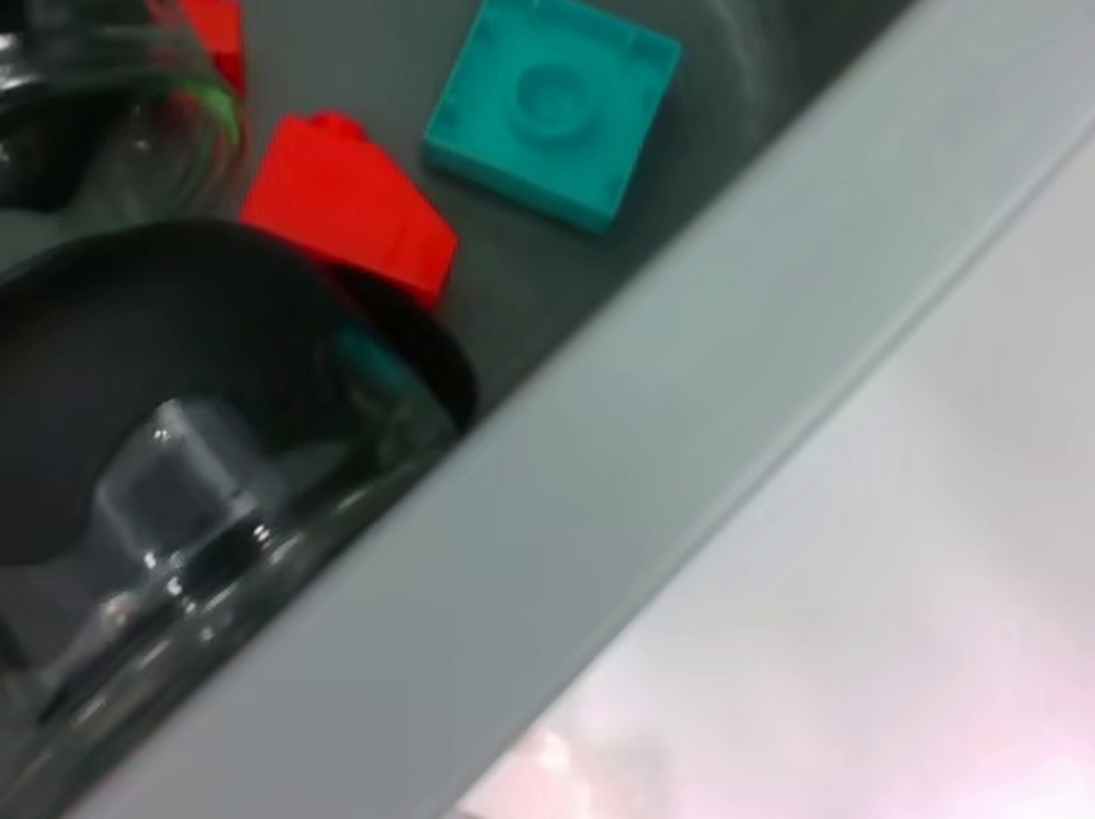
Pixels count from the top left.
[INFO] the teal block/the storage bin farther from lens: the teal block
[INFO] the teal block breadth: 32 millimeters
